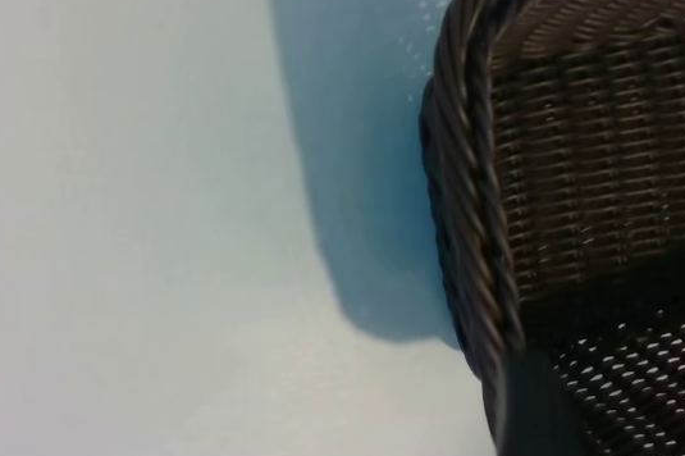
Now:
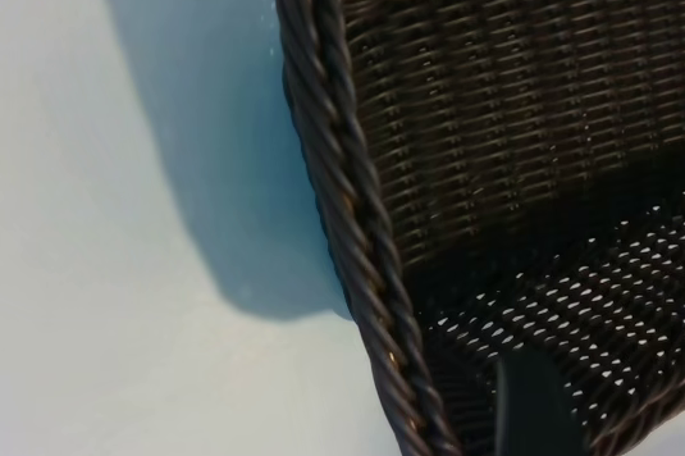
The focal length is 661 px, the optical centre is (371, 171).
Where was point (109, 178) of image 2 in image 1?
[263, 198]
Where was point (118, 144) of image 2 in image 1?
[273, 169]
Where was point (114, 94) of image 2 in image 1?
[275, 125]
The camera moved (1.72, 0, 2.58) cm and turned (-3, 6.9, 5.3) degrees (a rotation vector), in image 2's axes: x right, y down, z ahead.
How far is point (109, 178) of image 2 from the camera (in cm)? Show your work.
Match in image 1: (263, 198)
Lens distortion: small
With the camera's turn undone = (263, 198) rotated by (3, -6.9, -5.3) degrees = (181, 178)
Shift in x = 181 - 109 = 72 px
Pixels from centre = 181 - 371 = -190 px
Depth = (focal length × move right - pixels from centre × move ahead) / shift = (661 × 1.72 - (-190) × 2.58) / 72 = (1136.92 - (-490.2)) / 72 = 1627.12 / 72 = 22.6 cm
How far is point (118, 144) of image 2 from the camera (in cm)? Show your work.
Match in image 1: (273, 169)
Lens distortion: small
With the camera's turn undone = (273, 169) rotated by (3, -6.9, -5.3) degrees = (188, 147)
Shift in x = 188 - 118 = 70 px
Pixels from centre = 188 - 371 = -183 px
Depth = (focal length × move right - pixels from centre × move ahead) / shift = (661 × 1.72 - (-183) × 2.58) / 70 = (1136.92 - (-472.14)) / 70 = 1609.06 / 70 = 23.0 cm
